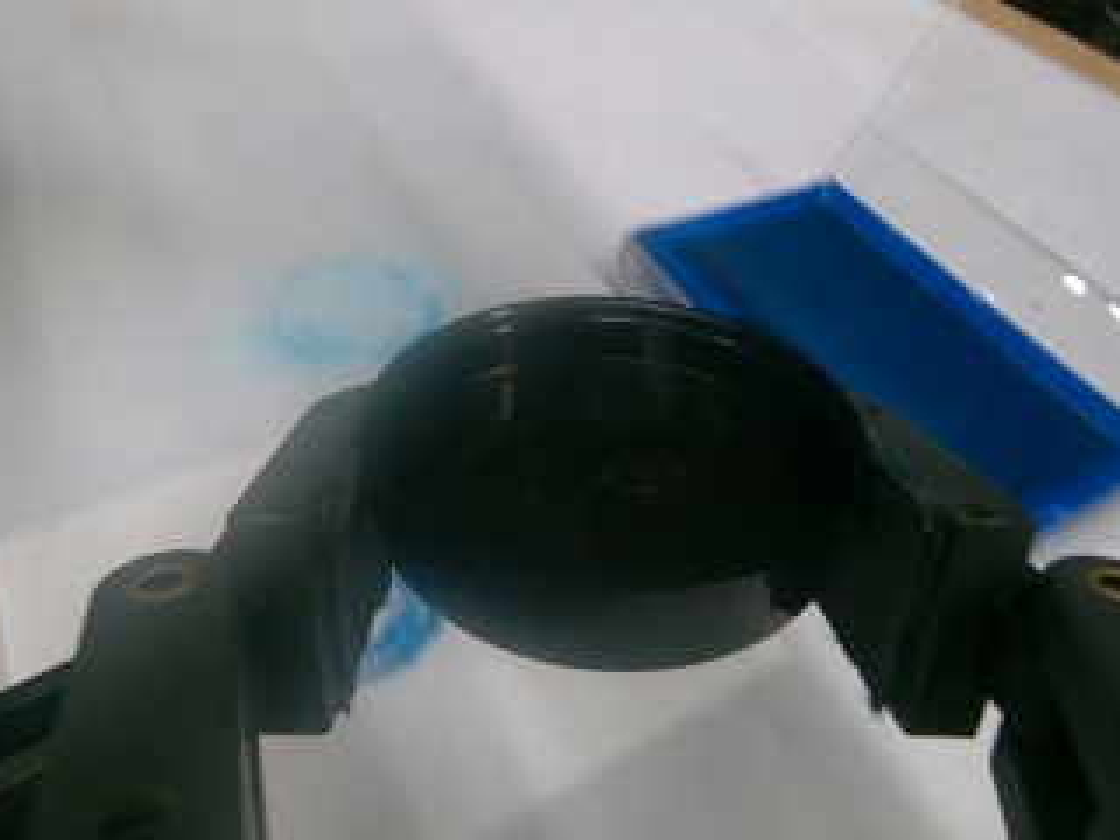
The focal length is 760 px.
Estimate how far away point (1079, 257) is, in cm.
28.0
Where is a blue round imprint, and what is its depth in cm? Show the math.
Pixel: (355, 309)
Edge pixels: (271, 313), (438, 304)
Span in pixels = sqrt((438 - 271)^2 + (313 - 304)^2) = 167 px
Physical span ≈ 4.8 cm
Depth = focal length * physical span / span in pixels = 760 * 4.8 / 167 = 21.8 cm
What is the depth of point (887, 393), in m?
0.20
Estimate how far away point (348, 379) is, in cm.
20.6
